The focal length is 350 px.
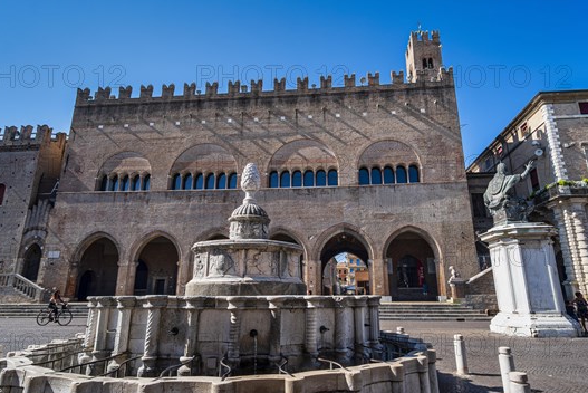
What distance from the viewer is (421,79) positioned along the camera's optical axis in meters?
20.7

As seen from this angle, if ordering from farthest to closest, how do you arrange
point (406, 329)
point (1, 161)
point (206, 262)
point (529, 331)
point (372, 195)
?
point (1, 161) → point (372, 195) → point (406, 329) → point (529, 331) → point (206, 262)

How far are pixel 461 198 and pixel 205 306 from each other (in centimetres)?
1713

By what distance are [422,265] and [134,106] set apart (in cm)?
2051

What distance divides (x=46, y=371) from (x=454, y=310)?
1434 centimetres

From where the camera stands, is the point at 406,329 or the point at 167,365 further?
the point at 406,329

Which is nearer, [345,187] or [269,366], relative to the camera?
[269,366]

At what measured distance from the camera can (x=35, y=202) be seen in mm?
22557

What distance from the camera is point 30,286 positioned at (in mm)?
18636

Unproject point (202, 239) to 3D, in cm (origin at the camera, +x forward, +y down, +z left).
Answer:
(1935, 238, 504)

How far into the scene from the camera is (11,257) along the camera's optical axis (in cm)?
2103

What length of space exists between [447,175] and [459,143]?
207 centimetres

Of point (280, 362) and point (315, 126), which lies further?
point (315, 126)

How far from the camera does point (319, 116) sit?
20.9 metres

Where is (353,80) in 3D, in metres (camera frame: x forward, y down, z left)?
(21.24, -7.14, -3.67)

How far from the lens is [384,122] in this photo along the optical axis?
20215 mm

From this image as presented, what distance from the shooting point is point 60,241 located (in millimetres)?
20276

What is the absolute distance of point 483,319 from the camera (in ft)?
43.3

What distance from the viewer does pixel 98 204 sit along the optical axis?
2077cm

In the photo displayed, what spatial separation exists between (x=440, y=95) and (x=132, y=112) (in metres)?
19.2

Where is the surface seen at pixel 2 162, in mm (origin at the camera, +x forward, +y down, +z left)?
(23175, -2220, 18914)

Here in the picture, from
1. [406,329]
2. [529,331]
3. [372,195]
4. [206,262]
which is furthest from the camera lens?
[372,195]

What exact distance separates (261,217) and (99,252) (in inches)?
759
